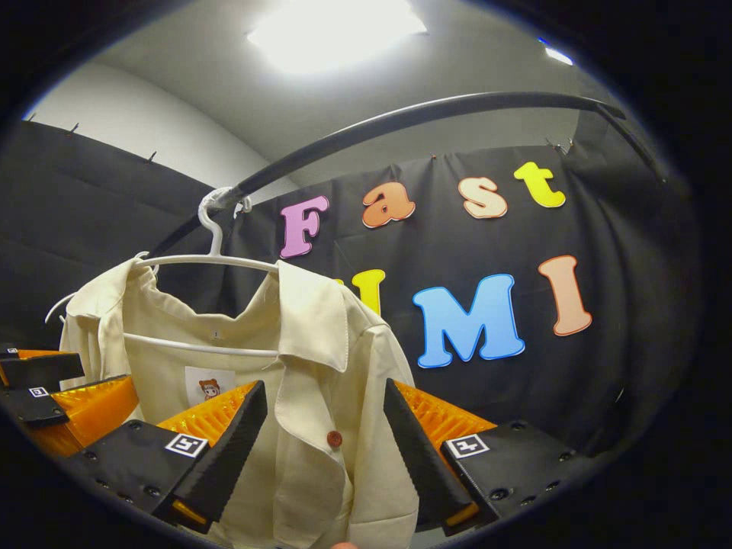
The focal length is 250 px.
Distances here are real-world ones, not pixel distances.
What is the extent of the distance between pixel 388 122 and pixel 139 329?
1.012 ft

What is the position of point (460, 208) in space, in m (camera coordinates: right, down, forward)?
(0.371, -0.283, 0.859)

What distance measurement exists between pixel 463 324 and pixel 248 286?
881 millimetres

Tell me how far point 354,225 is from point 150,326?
2.914ft

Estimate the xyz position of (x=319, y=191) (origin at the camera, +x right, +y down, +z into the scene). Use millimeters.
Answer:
(-219, -477, 1144)

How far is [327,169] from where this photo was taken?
249.1cm

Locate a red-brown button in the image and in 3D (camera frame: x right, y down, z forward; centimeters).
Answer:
(333, 440), at (-1.7, 12.9, 13.0)

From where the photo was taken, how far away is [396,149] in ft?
7.298

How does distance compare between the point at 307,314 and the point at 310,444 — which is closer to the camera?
the point at 310,444

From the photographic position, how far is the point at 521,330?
63.2 cm

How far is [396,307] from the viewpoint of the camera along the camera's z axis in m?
0.801

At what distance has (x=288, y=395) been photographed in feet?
0.458

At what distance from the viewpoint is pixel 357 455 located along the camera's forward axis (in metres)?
0.165

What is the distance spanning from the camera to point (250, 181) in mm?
200

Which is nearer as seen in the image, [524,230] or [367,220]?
[524,230]

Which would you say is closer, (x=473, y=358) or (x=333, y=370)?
(x=333, y=370)

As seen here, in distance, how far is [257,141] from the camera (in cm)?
202.1

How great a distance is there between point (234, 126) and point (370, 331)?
2666 mm
